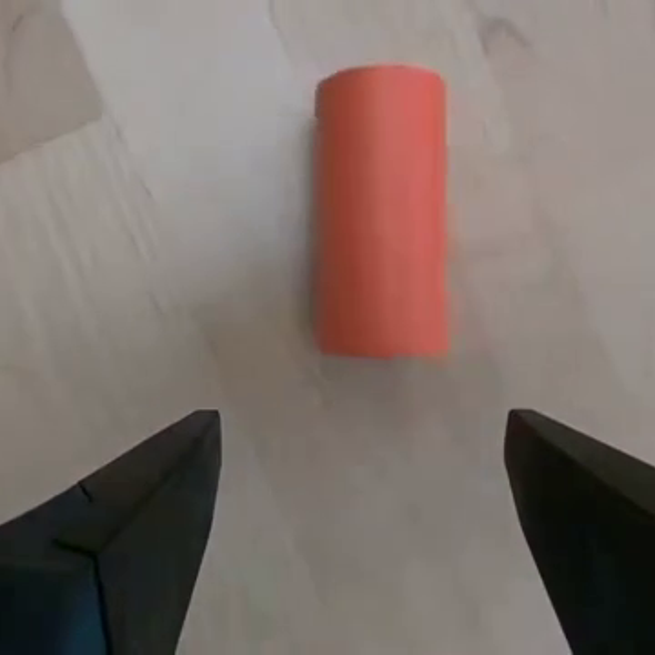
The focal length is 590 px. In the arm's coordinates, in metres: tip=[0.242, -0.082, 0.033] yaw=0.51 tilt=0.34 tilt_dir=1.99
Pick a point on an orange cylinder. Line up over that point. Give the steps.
Orange cylinder: at (381, 142)
Spot straight below the gripper: (348, 399)
Offset right in the image: about 0.004 m
Offset up in the image: about 0.056 m
Image right, in the arm's axes = (cos(yaw), sin(yaw)) = (cos(0.51), sin(0.51)) = (0.873, 0.488)
Image up, in the arm's axes = (-sin(yaw), cos(yaw)) = (-0.488, 0.873)
Move = offset right * image right + offset up * image up = 0.004 * (0.873, 0.488) + 0.056 * (-0.488, 0.873) = (-0.024, 0.051) m
New position = tip + move = (0.242, -0.082) + (-0.024, 0.051) = (0.218, -0.031) m
Distance to move = sqrt((-0.024)^2 + 0.051^2) = 0.056 m
Lined up already (within 0.02 m)? 0.056 >= 0.02, so no
